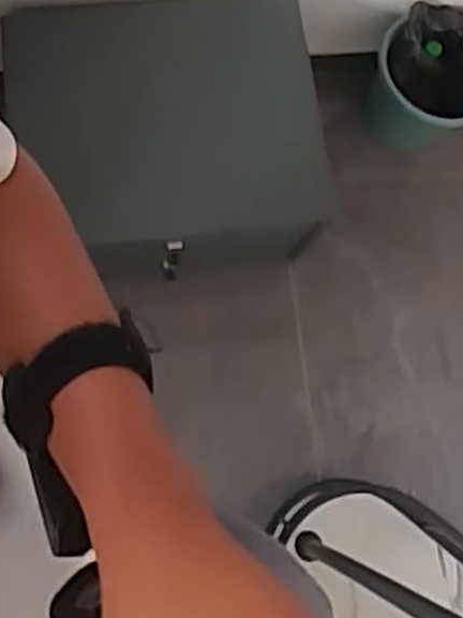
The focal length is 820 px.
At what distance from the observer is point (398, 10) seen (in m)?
1.43

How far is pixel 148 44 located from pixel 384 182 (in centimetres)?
59.5

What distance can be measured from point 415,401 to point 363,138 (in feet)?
1.72

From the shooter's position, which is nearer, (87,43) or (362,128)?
(87,43)

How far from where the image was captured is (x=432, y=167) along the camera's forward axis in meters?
1.68

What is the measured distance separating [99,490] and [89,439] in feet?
0.07

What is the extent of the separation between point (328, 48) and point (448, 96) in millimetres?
242

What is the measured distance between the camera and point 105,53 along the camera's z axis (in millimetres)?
1363

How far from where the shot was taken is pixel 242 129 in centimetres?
147.6

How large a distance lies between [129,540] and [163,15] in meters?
1.17

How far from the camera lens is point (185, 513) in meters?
0.31

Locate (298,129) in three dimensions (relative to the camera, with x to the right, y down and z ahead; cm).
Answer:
(12.4, -32.9, 147.7)

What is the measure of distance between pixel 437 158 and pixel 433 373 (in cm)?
42.8

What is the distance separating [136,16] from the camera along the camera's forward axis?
1.32 meters

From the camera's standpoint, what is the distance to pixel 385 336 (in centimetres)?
164.4

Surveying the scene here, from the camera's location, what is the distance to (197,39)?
135.5 centimetres

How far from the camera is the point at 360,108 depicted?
1.70m

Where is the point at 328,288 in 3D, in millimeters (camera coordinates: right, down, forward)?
(191, -49, 1668)

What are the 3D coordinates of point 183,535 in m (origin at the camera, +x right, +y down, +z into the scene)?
(-0.017, 0.074, 0.301)
